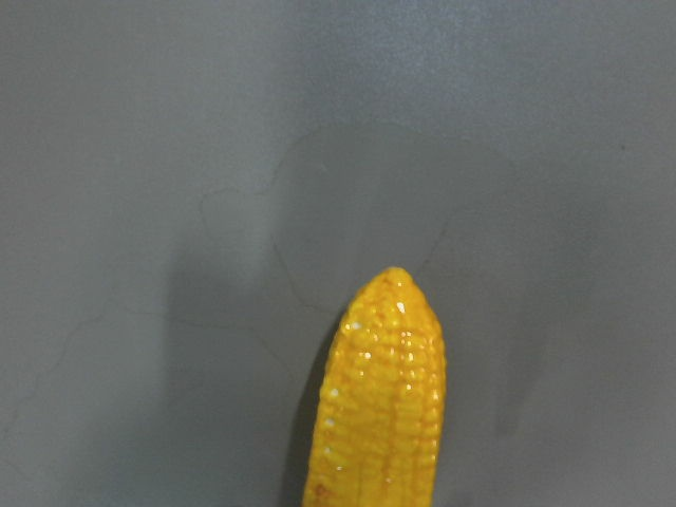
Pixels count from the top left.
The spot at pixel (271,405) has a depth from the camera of 17.7cm.
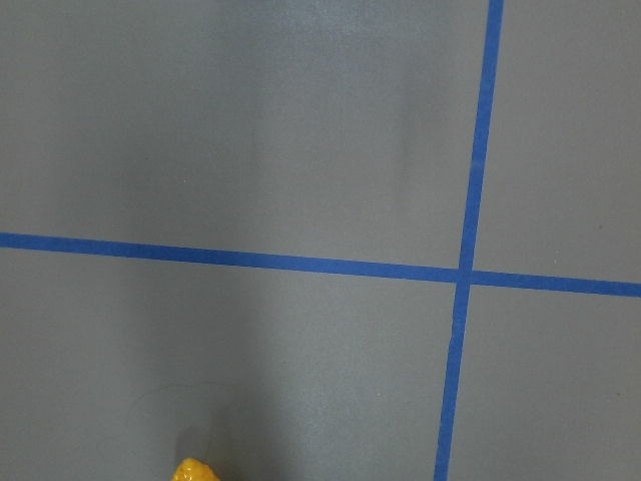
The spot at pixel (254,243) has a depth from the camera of 31.7cm.
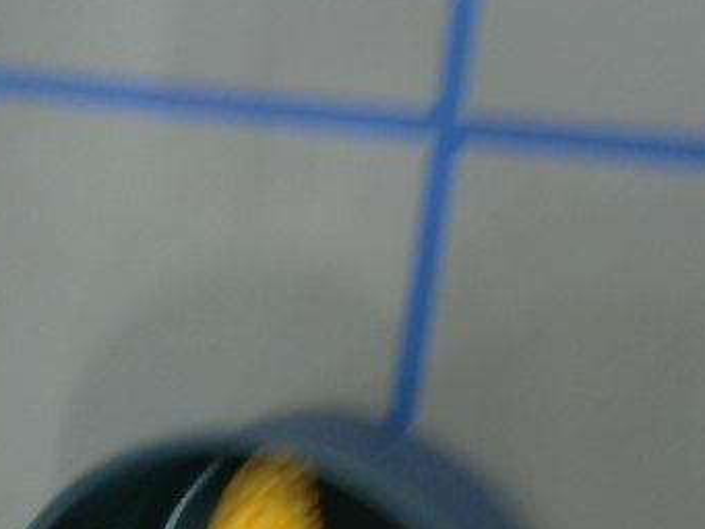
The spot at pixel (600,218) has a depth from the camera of 32.3cm.
